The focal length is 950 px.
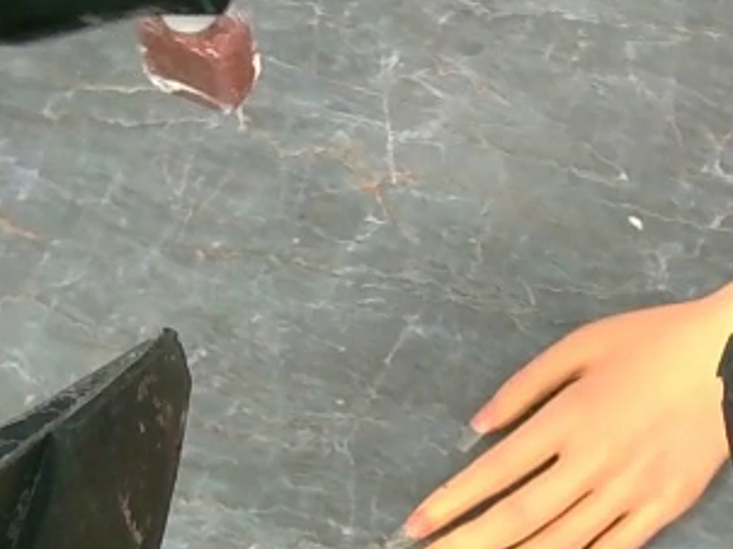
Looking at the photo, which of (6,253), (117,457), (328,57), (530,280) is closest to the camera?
(117,457)

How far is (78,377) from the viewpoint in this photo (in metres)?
0.454

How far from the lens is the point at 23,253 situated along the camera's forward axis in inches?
19.19

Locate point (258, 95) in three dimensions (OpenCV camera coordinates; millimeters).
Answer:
(-57, -96, 515)

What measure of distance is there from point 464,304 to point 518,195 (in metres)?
0.065

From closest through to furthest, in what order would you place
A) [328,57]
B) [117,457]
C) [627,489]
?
[117,457]
[627,489]
[328,57]

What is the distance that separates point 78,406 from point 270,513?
0.304 meters

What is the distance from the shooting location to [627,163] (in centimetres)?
46.9

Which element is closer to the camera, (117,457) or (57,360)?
(117,457)

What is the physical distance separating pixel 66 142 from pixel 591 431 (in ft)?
1.026

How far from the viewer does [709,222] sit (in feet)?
1.475

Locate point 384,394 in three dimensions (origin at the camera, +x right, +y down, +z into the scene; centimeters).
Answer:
(0.9, 5.4, 43.1)

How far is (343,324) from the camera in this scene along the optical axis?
44.9 cm

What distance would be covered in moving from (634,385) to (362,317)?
133 mm

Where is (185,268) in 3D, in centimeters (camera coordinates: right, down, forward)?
(-8.6, -0.3, 47.3)

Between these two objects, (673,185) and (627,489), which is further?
(673,185)

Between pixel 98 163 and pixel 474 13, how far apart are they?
0.718 ft

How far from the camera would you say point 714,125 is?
473 mm

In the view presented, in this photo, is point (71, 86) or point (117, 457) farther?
point (71, 86)

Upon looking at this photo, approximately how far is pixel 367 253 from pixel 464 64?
125mm

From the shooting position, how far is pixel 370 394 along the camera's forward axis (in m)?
0.432

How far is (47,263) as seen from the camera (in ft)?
1.587

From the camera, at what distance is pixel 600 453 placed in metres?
0.376
